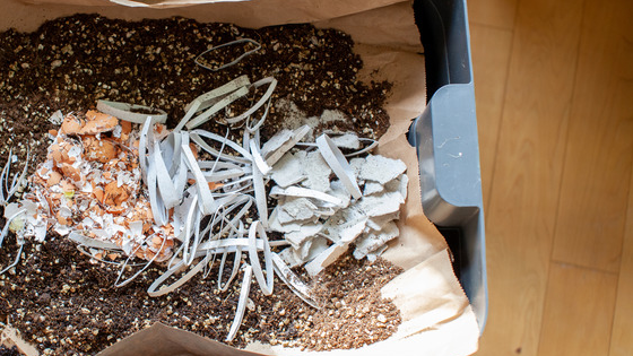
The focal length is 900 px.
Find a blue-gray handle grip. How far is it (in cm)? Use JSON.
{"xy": [449, 156], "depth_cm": 75.0}
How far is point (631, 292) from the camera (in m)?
0.960
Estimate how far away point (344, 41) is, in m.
0.867
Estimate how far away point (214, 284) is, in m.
0.840
